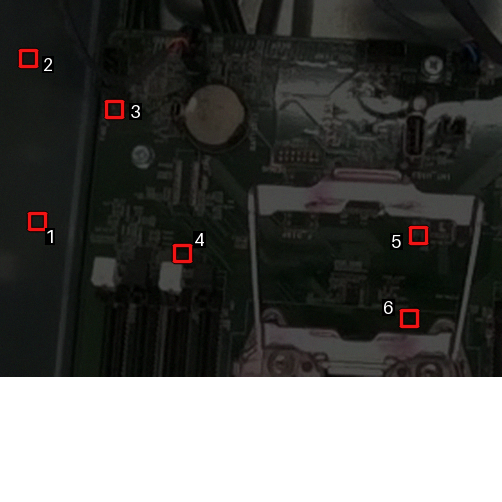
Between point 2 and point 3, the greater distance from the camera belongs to point 3.
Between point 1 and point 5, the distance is 12 centimetres.
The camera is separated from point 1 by 21 centimetres.
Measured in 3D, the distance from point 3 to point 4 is 5 centimetres.
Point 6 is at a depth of 22 centimetres.
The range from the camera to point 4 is 24 centimetres.
